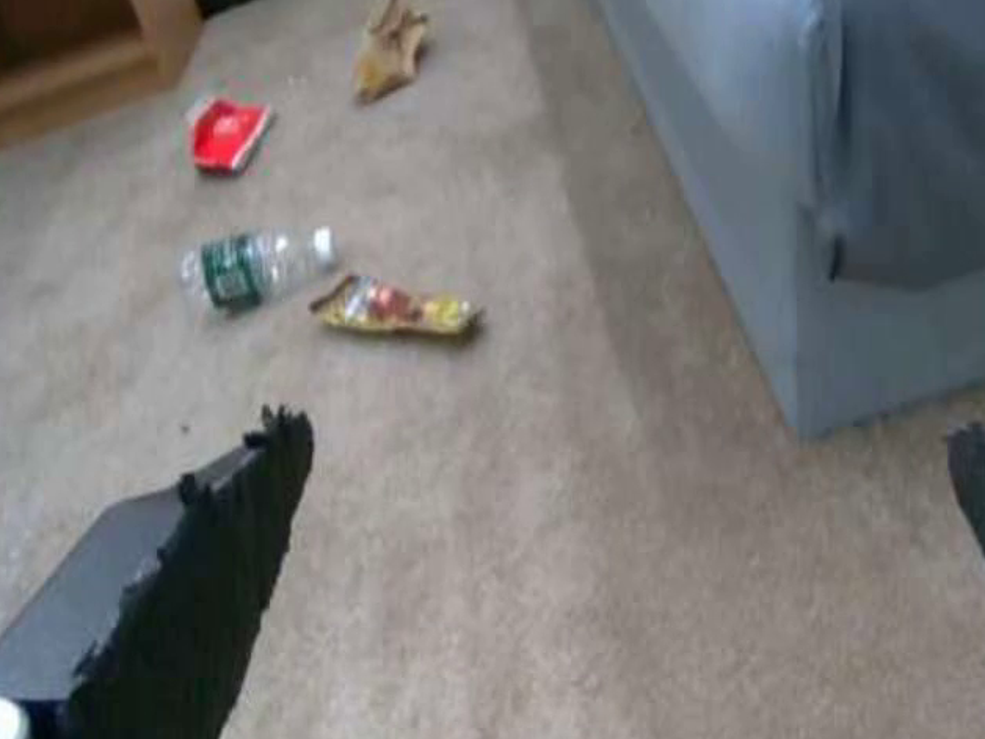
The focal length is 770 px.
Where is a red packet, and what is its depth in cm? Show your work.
Position in the image: (228, 127)
Opposite edges: (189, 130), (258, 143)
Apparent size = sqrt((258 - 189)^2 + (143 - 130)^2) = 70 px
Real size ≈ 10.4 cm
Depth = focal length * real size / apparent size = 770 * 10.4 / 70 = 114.4 cm
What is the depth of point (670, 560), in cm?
56.9
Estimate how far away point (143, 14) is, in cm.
141.6
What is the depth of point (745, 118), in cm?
47.8
